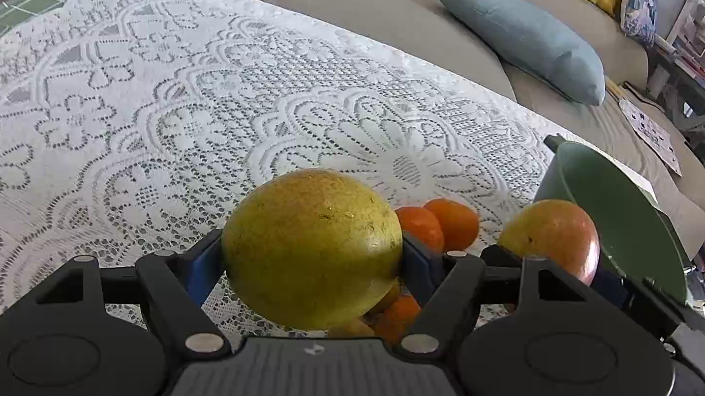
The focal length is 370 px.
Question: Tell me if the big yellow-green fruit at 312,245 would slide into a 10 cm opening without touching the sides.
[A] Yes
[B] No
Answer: A

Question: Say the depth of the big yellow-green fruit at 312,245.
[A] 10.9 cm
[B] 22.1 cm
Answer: A

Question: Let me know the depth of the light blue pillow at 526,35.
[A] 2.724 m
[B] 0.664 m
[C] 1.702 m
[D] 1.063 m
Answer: B

